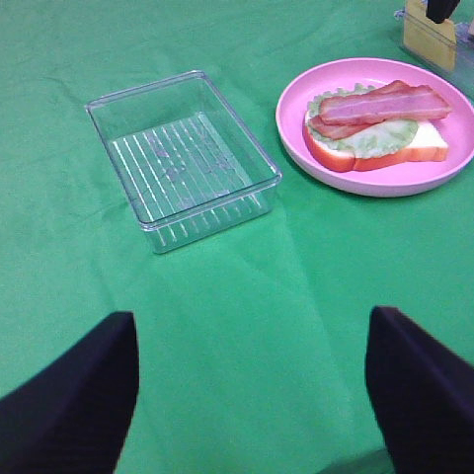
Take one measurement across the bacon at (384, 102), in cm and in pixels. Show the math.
Actual size ≈ 13.0 cm
Endpoints: (320, 107), (441, 98)
Size in the image = √((441 − 320)² + (107 − 98)²) = 121 px
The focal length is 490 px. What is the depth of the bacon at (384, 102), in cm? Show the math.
Depth = focal length × actual size ÷ size in the image = 490 × 13.0 ÷ 121 = 52.6 cm
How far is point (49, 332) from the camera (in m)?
0.391
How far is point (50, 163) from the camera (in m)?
0.519
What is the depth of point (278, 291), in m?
0.412
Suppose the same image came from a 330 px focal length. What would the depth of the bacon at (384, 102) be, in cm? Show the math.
Depth = focal length × actual size ÷ size in the image = 330 × 13.0 ÷ 121 = 35.5 cm
